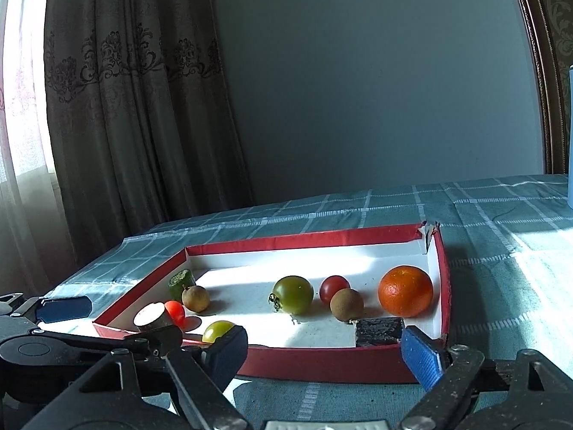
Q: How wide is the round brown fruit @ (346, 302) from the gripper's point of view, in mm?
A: 26
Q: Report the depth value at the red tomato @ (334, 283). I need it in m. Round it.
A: 0.28
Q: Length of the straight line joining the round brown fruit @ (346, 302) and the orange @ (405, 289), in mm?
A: 47
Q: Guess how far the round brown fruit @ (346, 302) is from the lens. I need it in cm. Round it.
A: 25
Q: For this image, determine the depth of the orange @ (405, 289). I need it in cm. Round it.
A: 24
